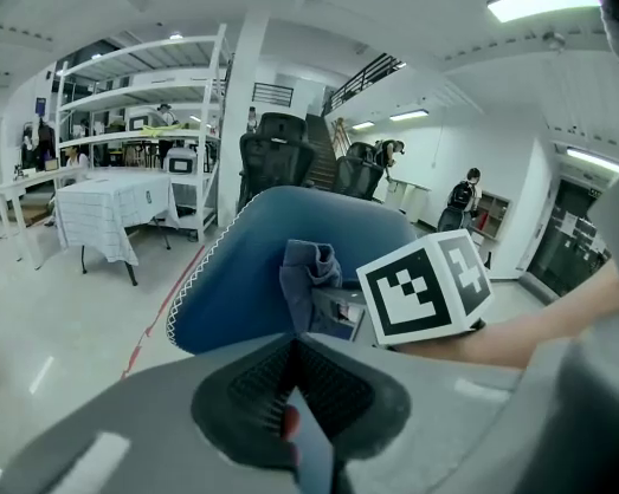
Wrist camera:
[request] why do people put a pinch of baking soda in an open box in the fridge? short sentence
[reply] Baking soda helps absorb and neutralise food odours.
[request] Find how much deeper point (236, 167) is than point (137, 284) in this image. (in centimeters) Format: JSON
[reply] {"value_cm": 83}
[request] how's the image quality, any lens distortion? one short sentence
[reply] The scene is well lit, but there's strong fisheye distortion and the background is a bit soft.
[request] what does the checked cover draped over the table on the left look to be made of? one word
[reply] Fabric
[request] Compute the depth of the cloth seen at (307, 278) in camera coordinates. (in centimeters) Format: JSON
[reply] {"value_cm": 22}
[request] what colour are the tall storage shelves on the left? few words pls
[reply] White or off-white
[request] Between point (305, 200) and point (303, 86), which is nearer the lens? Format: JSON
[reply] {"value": "point (305, 200)"}
